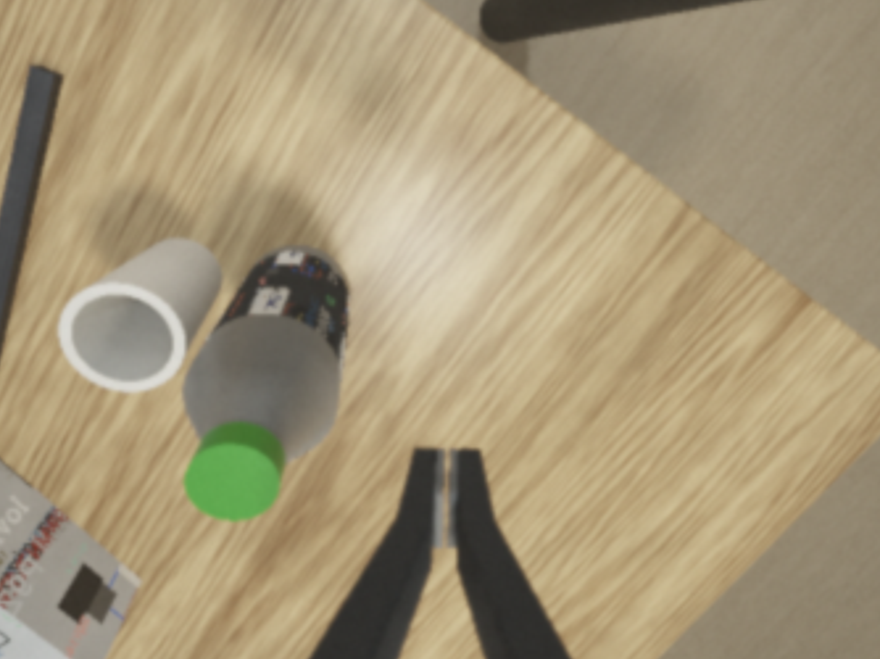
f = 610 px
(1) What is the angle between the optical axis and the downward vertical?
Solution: Around 24°
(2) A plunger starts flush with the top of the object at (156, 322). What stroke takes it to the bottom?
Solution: Around 8.3 cm
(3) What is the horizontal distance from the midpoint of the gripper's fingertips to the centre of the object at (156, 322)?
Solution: Around 13.0 cm
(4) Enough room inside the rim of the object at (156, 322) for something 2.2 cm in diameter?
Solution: Yes
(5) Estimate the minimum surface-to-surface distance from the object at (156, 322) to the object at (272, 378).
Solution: Around 0.9 cm
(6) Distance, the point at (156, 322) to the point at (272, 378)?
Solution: Around 14.0 cm
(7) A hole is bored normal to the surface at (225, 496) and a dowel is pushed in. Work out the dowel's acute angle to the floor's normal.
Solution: Around 0°
